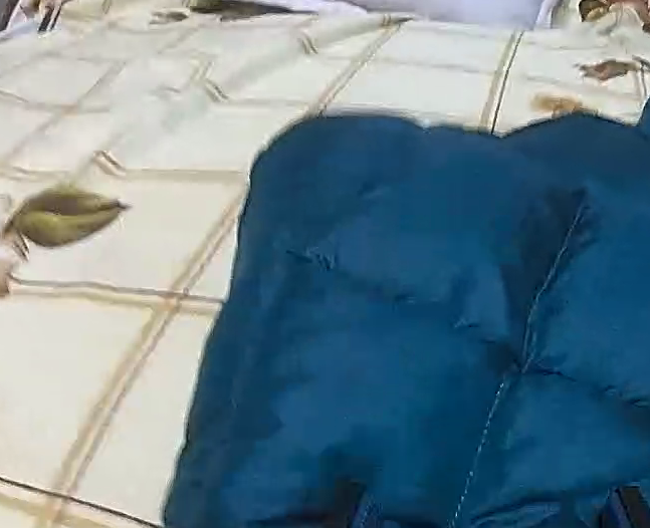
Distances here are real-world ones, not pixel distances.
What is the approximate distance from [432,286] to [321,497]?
5.7 centimetres

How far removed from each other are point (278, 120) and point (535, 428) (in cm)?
29.0

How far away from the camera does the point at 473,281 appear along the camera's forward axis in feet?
0.478

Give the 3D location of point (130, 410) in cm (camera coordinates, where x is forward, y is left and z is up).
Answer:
(20.6, 7.0, -4.8)

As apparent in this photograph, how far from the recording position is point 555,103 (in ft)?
1.283

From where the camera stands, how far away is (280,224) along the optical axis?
0.172 metres

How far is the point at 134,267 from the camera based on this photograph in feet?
0.882

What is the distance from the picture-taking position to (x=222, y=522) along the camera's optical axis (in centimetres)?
12.1

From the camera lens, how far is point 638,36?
0.661 metres

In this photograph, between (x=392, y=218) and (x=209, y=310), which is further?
(x=209, y=310)

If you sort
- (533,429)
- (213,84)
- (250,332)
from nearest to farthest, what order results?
(533,429) < (250,332) < (213,84)

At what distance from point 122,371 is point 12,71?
40.6 cm

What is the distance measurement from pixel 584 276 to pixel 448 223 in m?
0.038

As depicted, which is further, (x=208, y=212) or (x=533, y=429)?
(x=208, y=212)

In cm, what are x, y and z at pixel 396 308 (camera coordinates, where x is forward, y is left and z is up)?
(14.5, -1.7, -1.1)

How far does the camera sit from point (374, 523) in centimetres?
10.7

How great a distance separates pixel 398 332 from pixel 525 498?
0.155 feet

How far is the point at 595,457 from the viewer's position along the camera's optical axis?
12.0cm

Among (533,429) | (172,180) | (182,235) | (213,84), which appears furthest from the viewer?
(213,84)

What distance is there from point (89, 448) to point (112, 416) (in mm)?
15

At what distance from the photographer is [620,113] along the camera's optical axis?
1.244ft

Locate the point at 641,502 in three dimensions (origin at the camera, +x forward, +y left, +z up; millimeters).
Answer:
(92, -55, -42)
